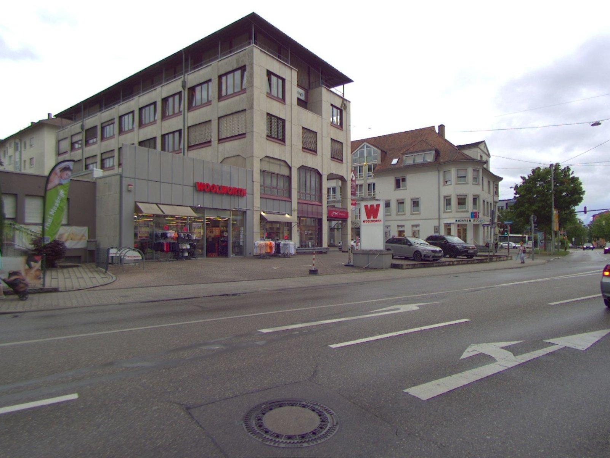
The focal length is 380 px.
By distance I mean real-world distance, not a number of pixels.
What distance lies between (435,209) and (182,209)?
3879 cm

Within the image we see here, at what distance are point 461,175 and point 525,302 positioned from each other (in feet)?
144

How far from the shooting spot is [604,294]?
763 centimetres

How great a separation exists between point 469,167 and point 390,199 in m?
11.1

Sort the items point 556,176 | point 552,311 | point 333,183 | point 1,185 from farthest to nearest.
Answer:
point 333,183 → point 556,176 → point 1,185 → point 552,311

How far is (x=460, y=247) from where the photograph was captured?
26.8 metres

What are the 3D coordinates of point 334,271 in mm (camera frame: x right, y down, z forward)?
(1350, 1880, 17476)

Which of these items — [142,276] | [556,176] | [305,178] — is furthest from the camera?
[556,176]

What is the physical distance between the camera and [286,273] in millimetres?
16061

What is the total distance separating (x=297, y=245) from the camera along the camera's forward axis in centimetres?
2905

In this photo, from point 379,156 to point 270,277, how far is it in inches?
1813

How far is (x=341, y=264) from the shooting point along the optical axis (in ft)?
66.5

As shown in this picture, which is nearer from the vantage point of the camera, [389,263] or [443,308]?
[443,308]

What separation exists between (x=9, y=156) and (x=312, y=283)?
72582mm

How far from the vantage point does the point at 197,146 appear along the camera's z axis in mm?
28996

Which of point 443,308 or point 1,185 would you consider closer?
point 443,308

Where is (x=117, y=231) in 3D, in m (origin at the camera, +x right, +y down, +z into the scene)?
(-9.20, 0.10, 18.16)

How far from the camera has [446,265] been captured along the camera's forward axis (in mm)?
21075

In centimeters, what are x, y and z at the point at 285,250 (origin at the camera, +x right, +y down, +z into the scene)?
(-136, 139, 2564)

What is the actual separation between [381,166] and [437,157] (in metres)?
7.77

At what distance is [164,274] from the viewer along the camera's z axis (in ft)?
47.7

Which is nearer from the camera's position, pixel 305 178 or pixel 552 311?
pixel 552 311

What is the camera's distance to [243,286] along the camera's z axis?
483 inches
